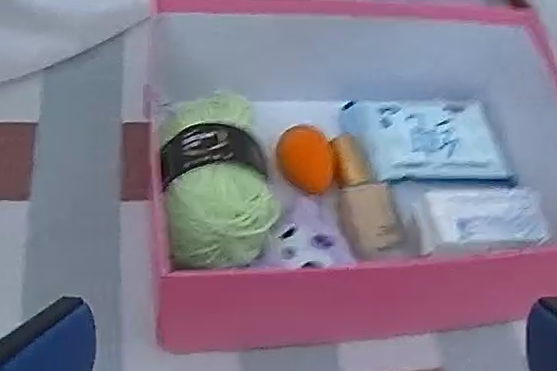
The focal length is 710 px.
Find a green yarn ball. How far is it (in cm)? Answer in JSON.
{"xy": [213, 182], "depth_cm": 40.4}
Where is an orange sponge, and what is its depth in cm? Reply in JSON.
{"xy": [306, 156], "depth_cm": 49.6}
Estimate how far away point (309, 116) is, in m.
0.558
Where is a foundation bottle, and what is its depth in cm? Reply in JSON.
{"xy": [365, 201], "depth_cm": 48.2}
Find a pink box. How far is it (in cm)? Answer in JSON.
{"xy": [373, 301], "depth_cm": 39.7}
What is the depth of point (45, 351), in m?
0.114
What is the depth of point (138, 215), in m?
0.476
